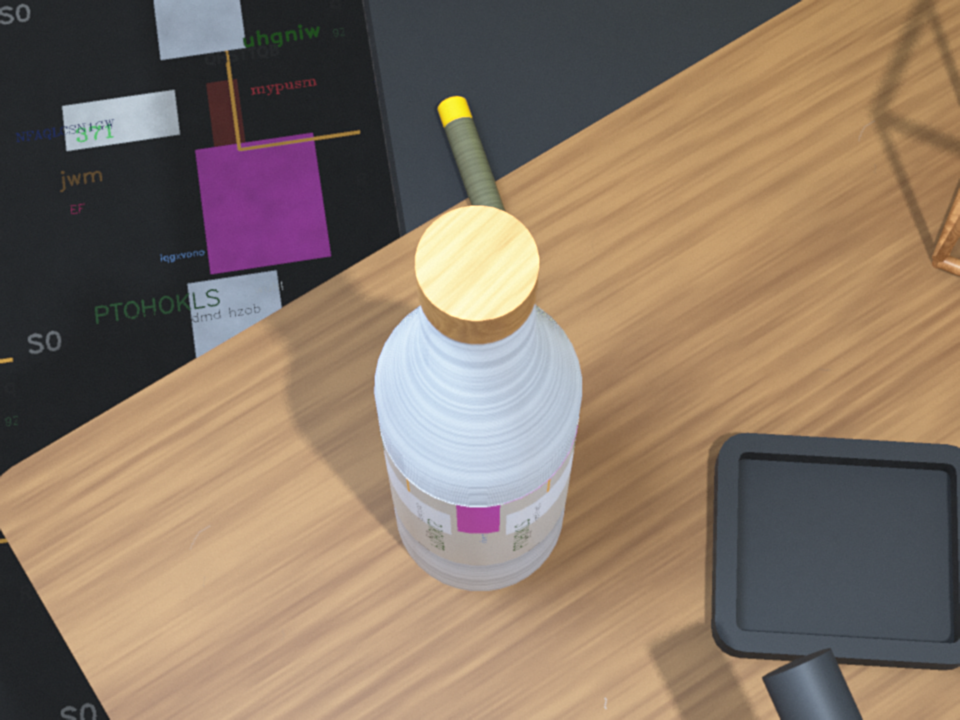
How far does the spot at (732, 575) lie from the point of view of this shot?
65.4cm.
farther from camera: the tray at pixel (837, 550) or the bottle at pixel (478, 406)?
The tray.
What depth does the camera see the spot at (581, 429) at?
68.5cm.
